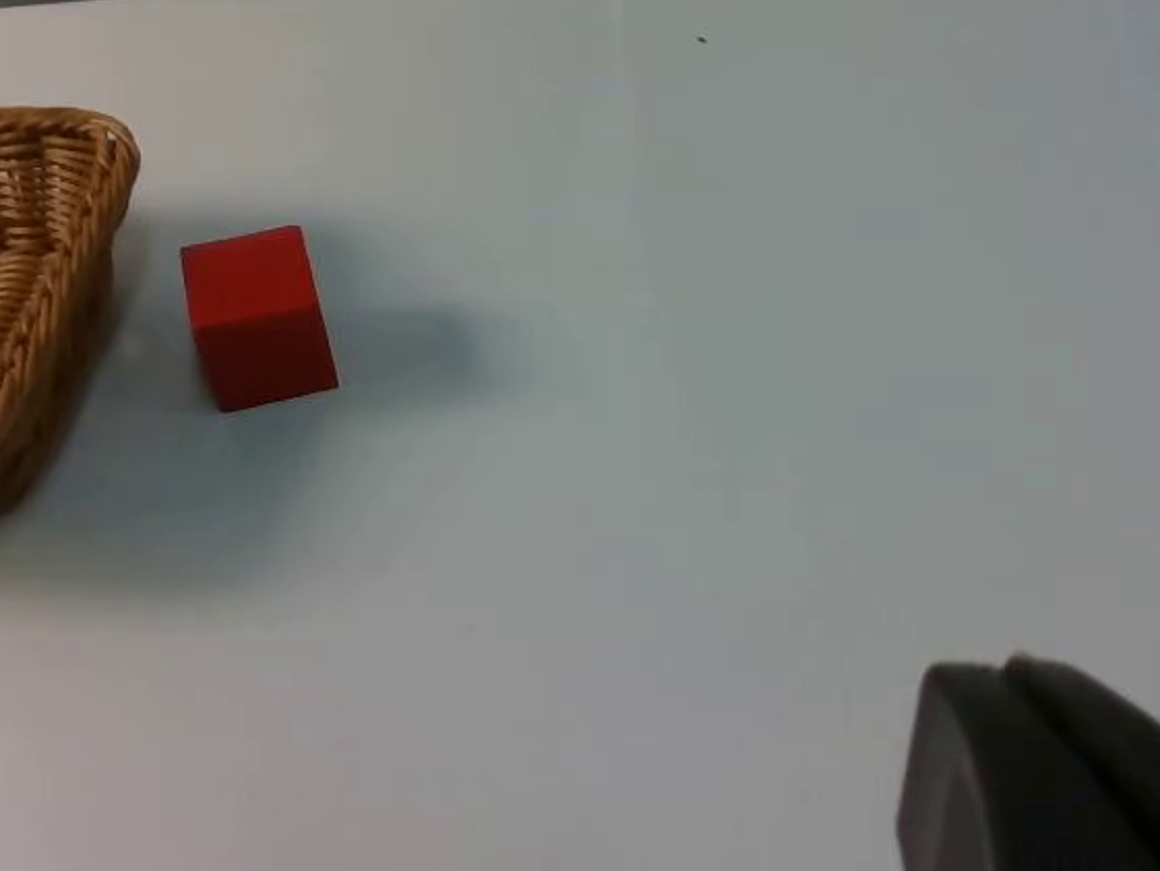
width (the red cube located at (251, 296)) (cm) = 5
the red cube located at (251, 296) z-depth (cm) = 48
